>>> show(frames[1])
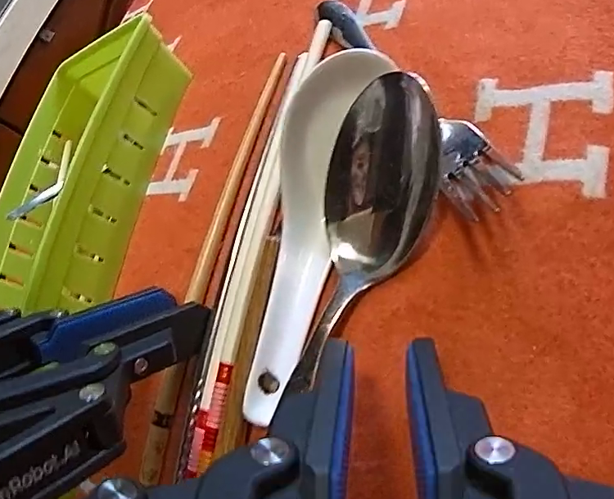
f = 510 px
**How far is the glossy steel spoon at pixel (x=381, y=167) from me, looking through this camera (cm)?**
14.2 cm

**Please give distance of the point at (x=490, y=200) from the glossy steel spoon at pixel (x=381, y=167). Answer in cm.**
3.3 cm

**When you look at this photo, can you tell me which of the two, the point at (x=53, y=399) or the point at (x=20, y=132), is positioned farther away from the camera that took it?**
the point at (x=20, y=132)

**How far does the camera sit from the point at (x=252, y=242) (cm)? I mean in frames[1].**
18.5 cm

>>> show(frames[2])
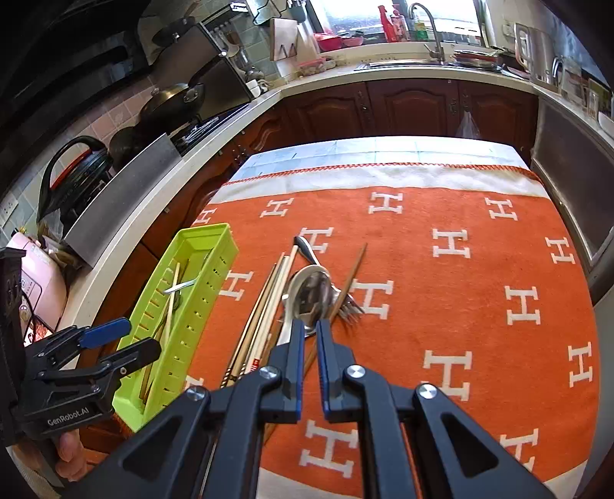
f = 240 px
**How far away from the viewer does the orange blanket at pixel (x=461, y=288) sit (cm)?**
20.2 cm

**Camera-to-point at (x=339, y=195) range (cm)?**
34.7 cm

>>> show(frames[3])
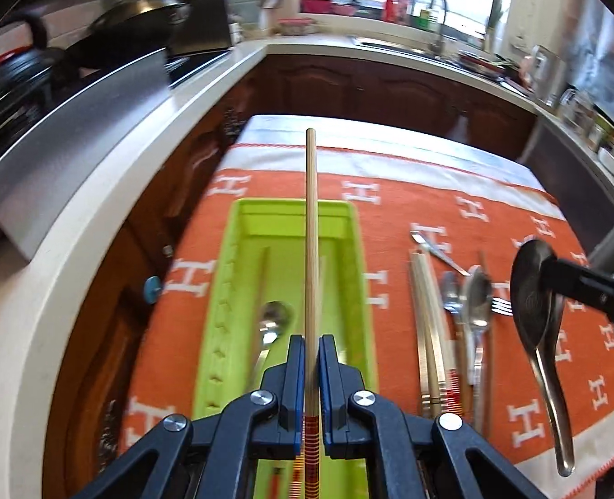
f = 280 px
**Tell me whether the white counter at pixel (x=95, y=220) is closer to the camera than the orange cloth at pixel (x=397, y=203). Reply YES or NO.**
YES

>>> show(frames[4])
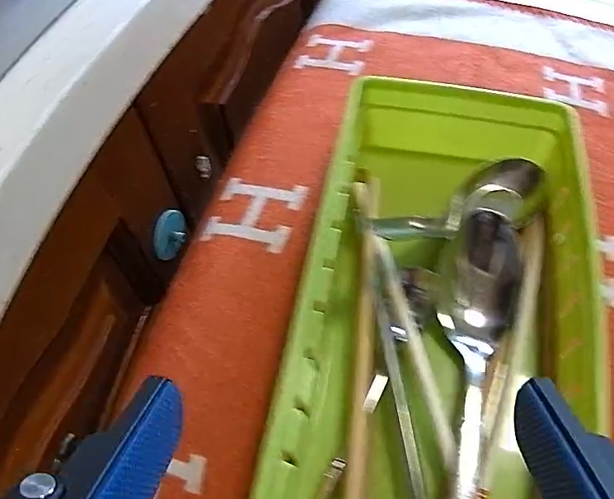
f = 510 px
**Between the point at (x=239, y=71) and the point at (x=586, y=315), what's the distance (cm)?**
35.2 cm

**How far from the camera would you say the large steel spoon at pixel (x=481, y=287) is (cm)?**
20.7 cm

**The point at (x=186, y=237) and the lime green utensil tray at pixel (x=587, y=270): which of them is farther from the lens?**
the point at (x=186, y=237)

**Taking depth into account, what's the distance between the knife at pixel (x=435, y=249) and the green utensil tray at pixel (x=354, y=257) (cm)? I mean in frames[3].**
12.6 cm

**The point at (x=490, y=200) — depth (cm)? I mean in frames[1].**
13.7 cm

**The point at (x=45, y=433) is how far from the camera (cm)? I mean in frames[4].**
24.9 cm

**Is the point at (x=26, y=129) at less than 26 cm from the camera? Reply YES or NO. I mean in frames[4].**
YES

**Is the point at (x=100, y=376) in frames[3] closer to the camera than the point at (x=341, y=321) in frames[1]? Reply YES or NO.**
NO

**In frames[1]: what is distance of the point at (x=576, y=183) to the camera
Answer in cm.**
12.3 cm

